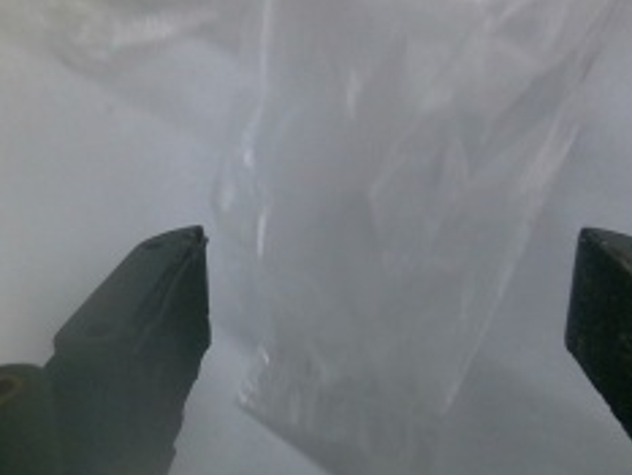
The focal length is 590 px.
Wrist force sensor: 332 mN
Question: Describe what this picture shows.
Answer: A crinkled, see-through plastic bag lies on a pale surface, with the two dark jaws of a gripper on either side of it.

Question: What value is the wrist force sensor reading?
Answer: 332 mN

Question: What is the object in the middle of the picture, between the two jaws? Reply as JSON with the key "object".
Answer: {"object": "clear plastic bag"}

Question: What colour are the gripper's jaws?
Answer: The gripper's jaws are dark grey, close to black.

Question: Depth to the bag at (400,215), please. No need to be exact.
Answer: 15 cm

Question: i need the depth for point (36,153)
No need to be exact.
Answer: 17 cm

